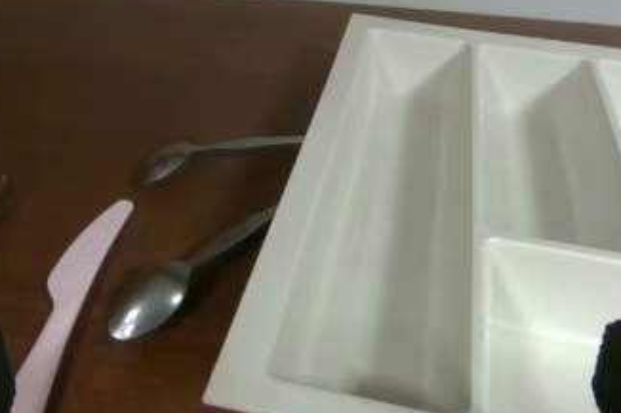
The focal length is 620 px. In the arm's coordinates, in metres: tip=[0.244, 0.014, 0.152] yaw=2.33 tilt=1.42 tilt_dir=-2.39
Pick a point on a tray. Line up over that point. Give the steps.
Tray: pixel (435, 137)
Where the gripper would land: below the picture
Error right in the picture ~ 0.096 m
Error up in the picture ~ 0.295 m
Picture right, in the arm's axes = (cos(yaw), sin(yaw)) = (cos(2.33), sin(2.33)) = (-0.688, 0.725)
Picture up, in the arm's axes = (-sin(yaw), cos(yaw)) = (-0.725, -0.688)
Move = error right * picture right + error up * picture up = 0.096 * (-0.688, 0.725) + 0.295 * (-0.725, -0.688) = (-0.280, -0.133) m
Goal = tip + move = (0.244, 0.014) + (-0.280, -0.133) = (-0.036, -0.119) m
Length of the move = sqrt((-0.280)**2 + (-0.133)**2) = 0.310 m
Lined up before moving (within 0.02 m)? 0.310 >= 0.02, so no
